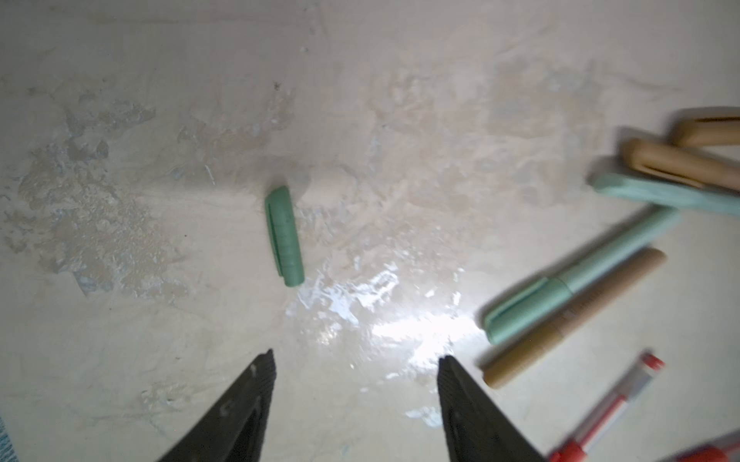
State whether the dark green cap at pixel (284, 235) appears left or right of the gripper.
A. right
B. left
B. left
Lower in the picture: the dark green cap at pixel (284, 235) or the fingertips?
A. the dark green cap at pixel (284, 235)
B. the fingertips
B. the fingertips
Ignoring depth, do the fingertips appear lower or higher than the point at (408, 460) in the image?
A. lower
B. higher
B. higher
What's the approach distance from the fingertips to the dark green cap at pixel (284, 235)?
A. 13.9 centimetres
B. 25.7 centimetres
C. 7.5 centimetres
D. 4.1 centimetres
C. 7.5 centimetres
